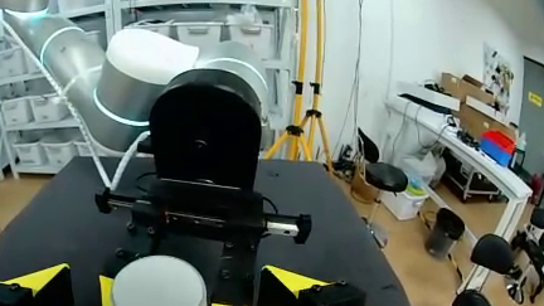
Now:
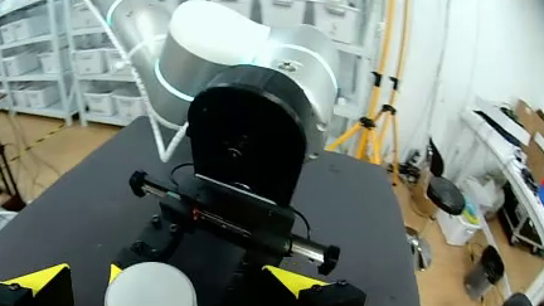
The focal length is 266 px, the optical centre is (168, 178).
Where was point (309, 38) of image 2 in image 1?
[236, 51]
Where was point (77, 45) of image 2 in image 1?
[2, 96]
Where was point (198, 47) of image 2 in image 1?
[136, 69]
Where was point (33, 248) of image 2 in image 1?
out of view
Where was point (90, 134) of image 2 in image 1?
[23, 185]
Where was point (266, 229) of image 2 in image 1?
[239, 213]
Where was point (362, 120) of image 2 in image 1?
[289, 128]
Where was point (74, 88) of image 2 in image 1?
[3, 141]
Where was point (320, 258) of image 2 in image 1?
[294, 228]
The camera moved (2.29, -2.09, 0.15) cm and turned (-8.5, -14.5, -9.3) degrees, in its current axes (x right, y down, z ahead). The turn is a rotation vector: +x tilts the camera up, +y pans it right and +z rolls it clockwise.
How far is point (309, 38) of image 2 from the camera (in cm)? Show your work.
In image 1: (236, 51)
Lens distortion: too large to triangulate
Estimated depth ≈ 23.1 cm
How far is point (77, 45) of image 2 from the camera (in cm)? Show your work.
In image 1: (2, 96)
Lens distortion: too large to triangulate
Estimated depth ≈ 207.1 cm
